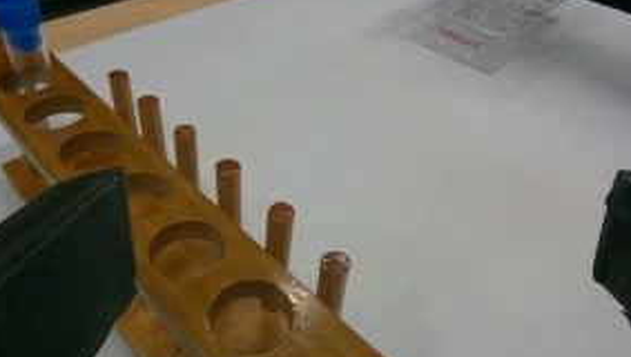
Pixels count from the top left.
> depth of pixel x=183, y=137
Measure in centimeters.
20.5 cm
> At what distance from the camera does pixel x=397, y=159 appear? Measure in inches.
12.5 in
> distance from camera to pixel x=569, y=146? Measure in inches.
13.5 in
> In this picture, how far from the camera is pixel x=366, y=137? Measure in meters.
0.332 m
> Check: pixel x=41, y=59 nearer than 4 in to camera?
no
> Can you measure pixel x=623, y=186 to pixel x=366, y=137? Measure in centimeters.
25.6 cm
